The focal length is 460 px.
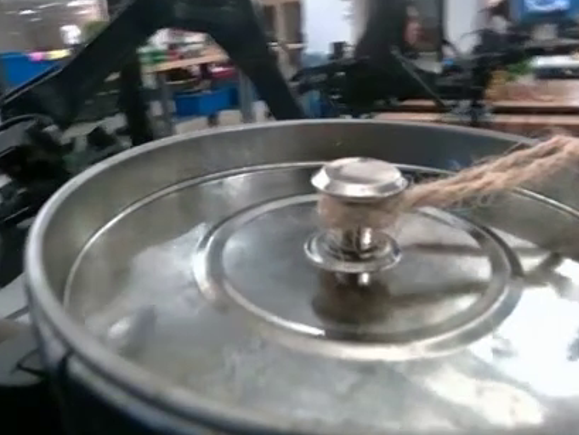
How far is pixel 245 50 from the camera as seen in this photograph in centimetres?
46.4

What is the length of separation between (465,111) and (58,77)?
5.196 feet

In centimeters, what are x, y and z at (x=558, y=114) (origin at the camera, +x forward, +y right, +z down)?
(169.2, 100.0, -38.4)

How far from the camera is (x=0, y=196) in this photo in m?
0.452

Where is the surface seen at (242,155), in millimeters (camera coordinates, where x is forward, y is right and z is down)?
(157, -16, -21)

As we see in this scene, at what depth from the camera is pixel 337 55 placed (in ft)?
6.216

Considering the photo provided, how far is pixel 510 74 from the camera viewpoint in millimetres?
1882

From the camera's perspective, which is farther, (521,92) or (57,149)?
(521,92)

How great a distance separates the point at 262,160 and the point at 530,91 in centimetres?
221.9

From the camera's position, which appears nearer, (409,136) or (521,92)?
(409,136)

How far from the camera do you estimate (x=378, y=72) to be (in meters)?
1.909

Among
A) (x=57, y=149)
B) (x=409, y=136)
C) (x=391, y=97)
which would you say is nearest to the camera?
(x=409, y=136)

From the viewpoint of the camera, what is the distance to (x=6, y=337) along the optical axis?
3.362 ft

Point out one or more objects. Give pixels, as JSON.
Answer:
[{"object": "silver tin", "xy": [374, 294]}]

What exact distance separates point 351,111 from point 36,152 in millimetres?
1703

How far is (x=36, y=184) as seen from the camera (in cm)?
44.8

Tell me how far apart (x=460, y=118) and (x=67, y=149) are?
157.1 cm

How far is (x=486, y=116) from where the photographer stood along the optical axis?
1.689 meters
